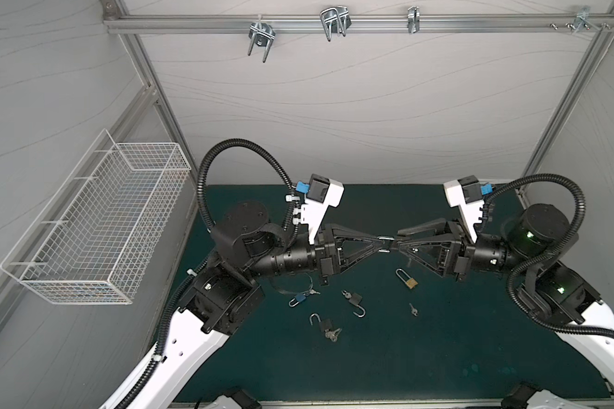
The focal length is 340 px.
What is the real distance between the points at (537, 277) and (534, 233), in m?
0.098
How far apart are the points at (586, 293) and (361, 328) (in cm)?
56.1
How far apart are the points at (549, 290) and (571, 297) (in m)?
0.029
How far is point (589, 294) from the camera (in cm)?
47.0
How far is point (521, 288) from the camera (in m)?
0.480
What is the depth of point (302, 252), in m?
0.482
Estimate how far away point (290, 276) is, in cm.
49.5
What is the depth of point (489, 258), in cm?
50.2
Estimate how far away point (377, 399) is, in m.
0.796
